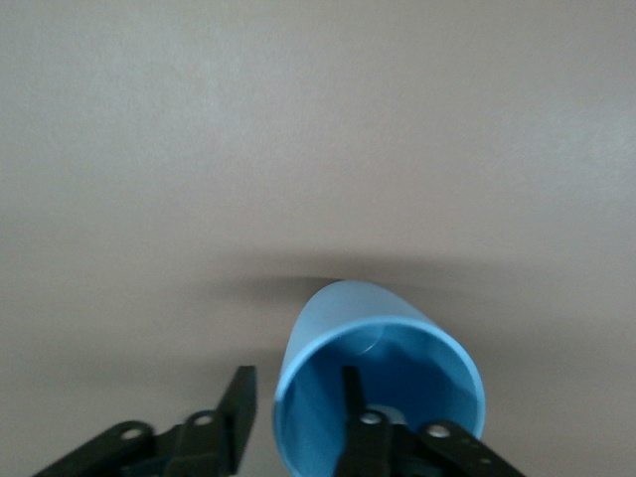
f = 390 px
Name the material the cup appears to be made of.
The cup appears to be made of plastic.

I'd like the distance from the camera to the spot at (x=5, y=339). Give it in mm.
235 millimeters

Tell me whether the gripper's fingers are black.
Yes, they are black.

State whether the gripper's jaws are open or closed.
Open

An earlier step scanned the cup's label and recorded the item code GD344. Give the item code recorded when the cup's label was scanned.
GD344

